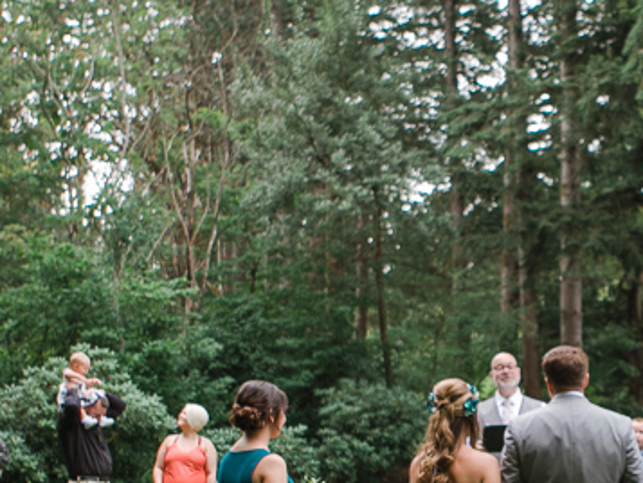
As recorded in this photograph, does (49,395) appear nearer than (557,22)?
Yes

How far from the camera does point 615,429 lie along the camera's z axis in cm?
483

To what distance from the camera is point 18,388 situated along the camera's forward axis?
19.3 m

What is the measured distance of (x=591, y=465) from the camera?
4782 mm

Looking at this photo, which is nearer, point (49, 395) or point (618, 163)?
point (49, 395)

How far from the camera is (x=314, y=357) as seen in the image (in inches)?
1018

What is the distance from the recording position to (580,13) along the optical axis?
23.3m

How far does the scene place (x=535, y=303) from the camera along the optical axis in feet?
82.3

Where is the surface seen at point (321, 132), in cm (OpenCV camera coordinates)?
(7, -239, 2569)

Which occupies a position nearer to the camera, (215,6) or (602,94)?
(602,94)

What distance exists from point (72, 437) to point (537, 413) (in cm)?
619

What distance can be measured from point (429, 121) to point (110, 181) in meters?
7.47

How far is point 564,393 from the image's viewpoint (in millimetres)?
4968

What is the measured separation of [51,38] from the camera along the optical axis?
27.1 m

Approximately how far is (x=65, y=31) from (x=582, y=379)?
24022 millimetres

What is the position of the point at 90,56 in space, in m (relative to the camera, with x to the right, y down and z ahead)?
(-4.97, -4.01, 26.67)

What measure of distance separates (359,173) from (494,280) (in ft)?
16.6

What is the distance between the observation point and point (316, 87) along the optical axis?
25.8 metres

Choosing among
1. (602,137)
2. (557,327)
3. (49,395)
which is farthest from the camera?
(557,327)

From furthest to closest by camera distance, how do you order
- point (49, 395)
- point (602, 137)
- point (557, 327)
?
point (557, 327) → point (602, 137) → point (49, 395)

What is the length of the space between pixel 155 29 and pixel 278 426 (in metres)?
23.3

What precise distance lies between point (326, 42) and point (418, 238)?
4.91 m

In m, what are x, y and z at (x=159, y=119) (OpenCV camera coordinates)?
(-3.75, -2.83, 28.24)
